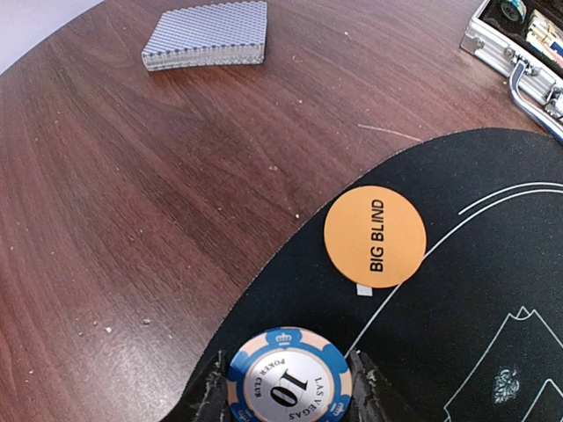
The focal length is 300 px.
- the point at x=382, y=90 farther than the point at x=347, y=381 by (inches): 4
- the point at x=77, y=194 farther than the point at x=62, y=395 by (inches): 2
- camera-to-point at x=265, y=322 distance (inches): 5
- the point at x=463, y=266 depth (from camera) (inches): 5
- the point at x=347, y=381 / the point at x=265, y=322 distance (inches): 2
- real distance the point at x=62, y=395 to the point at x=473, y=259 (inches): 9
